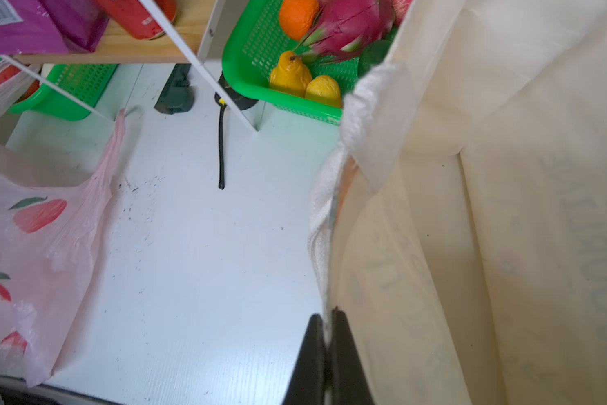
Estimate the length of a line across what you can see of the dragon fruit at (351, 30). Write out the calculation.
Actual size ≈ 8.4 cm
Edges: (321, 13), (372, 42)
Size in pixels = √((372 - 321)² + (42 - 13)²) = 59 px
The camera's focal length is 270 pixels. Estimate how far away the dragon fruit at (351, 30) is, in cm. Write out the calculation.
Depth = focal length · actual size / size in pixels = 270 · 8.4 / 59 = 38.4 cm
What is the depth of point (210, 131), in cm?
46.1
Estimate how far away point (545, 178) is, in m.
0.22
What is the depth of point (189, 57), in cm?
28.8
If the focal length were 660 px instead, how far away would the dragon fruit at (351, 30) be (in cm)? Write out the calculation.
Depth = focal length · actual size / size in pixels = 660 · 8.4 / 59 = 94.0 cm
